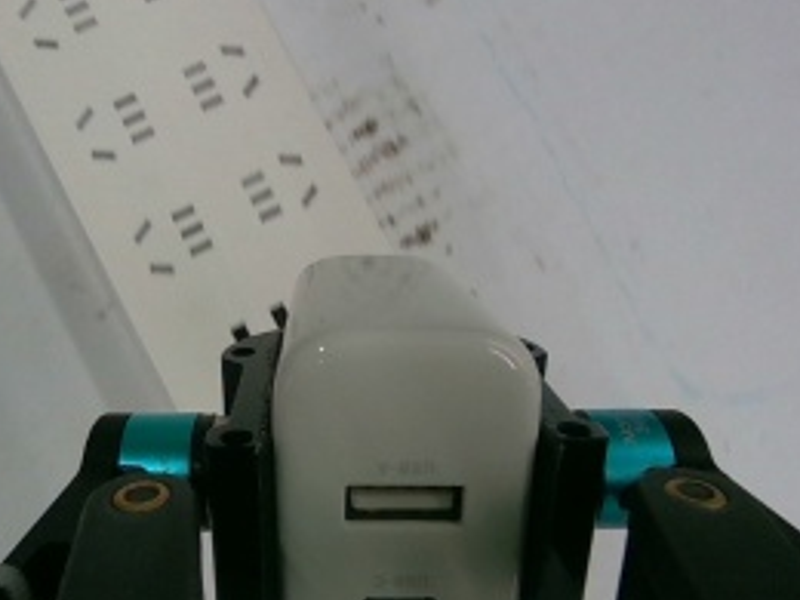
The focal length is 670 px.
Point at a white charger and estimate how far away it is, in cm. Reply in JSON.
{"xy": [410, 395], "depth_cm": 7.4}
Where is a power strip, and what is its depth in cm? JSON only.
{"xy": [146, 69], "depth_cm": 21.8}
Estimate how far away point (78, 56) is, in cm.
21.6
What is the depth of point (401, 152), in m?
0.253
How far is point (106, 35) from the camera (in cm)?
21.8
